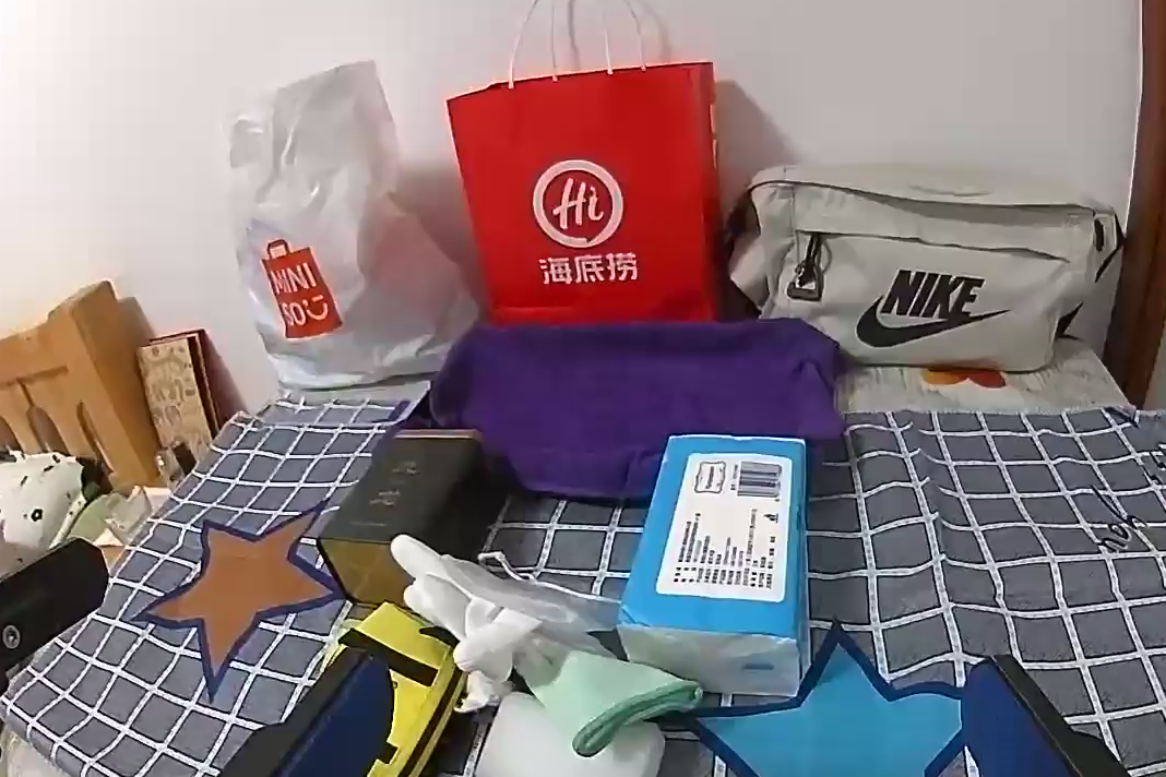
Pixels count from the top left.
> From which side of the photo should a sideways-moving cover start so that the blue tissue pack stays visible longer than the white foam block located at column 528, row 757, right or left?
Left.
> Suppose the blue tissue pack is to be moved into the white foam block located at column 528, row 757's column of the photo. Is the needed shift toward the left?
Yes.
